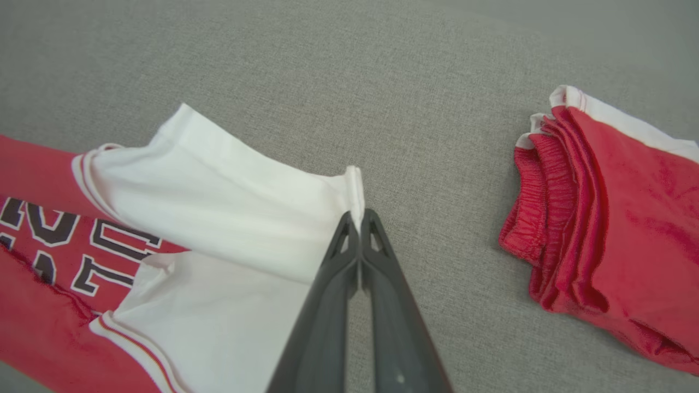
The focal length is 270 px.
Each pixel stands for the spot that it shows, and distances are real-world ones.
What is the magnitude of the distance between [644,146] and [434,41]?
0.637 feet

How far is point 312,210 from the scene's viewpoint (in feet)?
0.460

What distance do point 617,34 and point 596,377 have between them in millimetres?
356

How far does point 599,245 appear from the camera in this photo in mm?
147

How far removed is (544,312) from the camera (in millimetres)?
179

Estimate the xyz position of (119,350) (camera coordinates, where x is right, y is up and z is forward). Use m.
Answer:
(-0.149, -0.101, 0.167)

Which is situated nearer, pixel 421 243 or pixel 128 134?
pixel 421 243

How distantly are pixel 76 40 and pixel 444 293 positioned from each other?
428 mm

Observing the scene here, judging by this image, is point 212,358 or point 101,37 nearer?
point 212,358

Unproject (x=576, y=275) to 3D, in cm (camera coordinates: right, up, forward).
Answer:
(13.1, -4.6, 14.8)

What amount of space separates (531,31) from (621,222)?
0.228 m

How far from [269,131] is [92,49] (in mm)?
221

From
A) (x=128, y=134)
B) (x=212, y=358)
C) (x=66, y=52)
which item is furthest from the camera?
(x=66, y=52)

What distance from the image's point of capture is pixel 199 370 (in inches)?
6.53

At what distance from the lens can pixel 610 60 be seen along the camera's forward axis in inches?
10.63

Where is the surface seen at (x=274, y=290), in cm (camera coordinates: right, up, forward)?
(-4.8, -6.2, 17.3)

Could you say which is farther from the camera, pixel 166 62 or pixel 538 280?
pixel 166 62

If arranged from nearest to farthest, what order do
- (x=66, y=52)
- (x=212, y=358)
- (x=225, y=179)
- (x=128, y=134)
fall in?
(x=225, y=179), (x=212, y=358), (x=128, y=134), (x=66, y=52)

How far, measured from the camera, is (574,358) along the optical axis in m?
0.171

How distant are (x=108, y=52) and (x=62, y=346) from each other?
0.867ft

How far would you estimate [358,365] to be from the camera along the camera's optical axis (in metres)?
0.170

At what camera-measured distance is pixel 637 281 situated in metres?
0.144

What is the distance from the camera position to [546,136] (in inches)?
7.55
